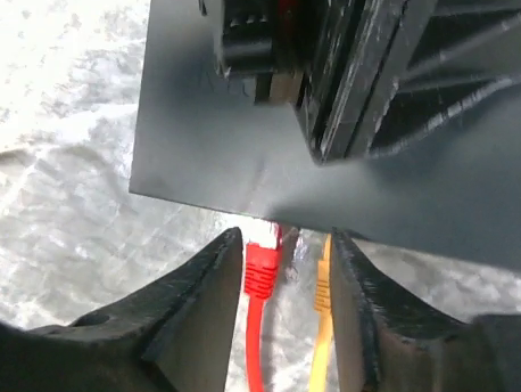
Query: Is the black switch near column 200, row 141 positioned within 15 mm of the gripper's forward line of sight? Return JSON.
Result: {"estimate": false}
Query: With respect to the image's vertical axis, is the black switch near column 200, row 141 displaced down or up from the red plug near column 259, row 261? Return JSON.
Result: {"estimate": "up"}
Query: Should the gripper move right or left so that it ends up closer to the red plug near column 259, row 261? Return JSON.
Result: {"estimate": "left"}
